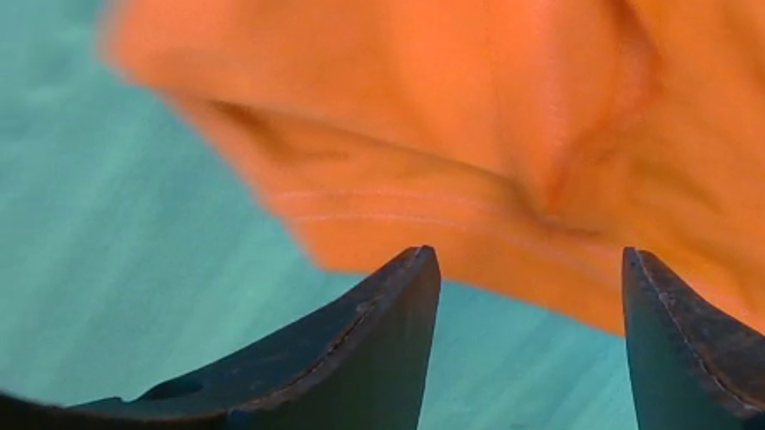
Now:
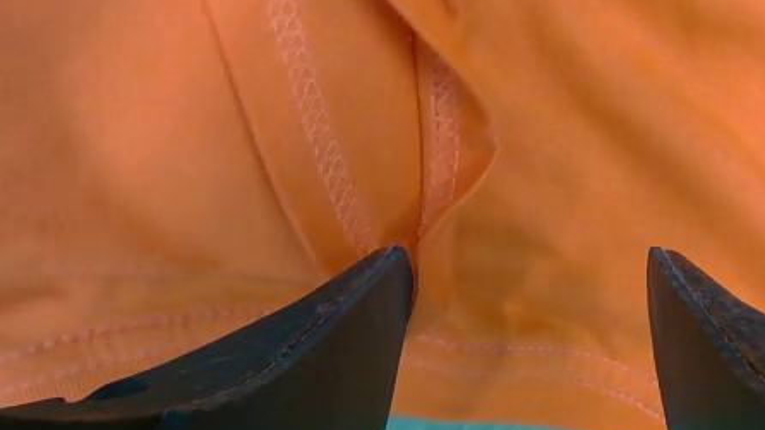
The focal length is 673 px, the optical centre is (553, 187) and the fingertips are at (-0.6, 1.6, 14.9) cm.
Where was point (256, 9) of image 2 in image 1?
out of view
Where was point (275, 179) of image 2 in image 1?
[503, 94]
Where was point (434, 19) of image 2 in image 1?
out of view
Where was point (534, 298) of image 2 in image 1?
[689, 235]
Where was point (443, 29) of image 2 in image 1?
out of view
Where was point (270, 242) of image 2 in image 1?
[491, 143]
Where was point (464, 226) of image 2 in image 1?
[638, 157]
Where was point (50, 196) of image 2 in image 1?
[360, 77]
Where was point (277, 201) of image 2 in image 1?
[499, 113]
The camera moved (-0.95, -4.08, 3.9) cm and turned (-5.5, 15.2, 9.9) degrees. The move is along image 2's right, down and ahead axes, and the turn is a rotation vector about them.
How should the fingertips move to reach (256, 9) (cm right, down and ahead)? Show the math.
Same point in image 1: out of view, so can't triangulate
Estimated depth ≈ 15.7 cm
Right of the camera = (x − centre x) × depth / focal length = (256 − 553) × 15.7 / 673 = -6.9 cm
Down from the camera = (y − centre y) × depth / focal length = (9 − 187) × 15.7 / 673 = -4.2 cm
From the fingertips = (right, down, depth) − fingertips = (-6.9, -4.2, 15.7) − (-0.6, 1.6, 14.9) = (-6.3, -5.8, 0.8) cm
Would closing now pinch that exact spot? no
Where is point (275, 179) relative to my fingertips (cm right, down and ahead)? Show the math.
Same point in image 1: (503, 94)
Lens distortion: small
Corrected for the turn = (503, 94) rotated by (5.5, -15.2, -9.9) degrees = (291, 46)
Disparity in y = 46 − 179 = -133 px
Pixels from centre = 46 − 187 = -141 px
Depth = (focal length × move down − pixels from centre × move ahead) / disparity = (673 × (-4.08) − (-141) × 3.9) / (-133) = (-2745.84 − (-549.9)) / (-133) = -2195.94 / (-133) = 16.5 cm
Right of the camera = (x − centre x) × depth / focal length = (275 − 553) × 16.5 / 673 = -6.8 cm
Down from the camera = (y − centre y) × depth / focal length = (179 − 187) × 16.5 / 673 = -0.2 cm
From the fingertips = (right, down, depth) − fingertips = (-6.8, -0.2, 16.5) − (-0.6, 1.6, 14.9) = (-6.2, -1.8, 1.6) cm
Would closing now pinch that exact spot? no
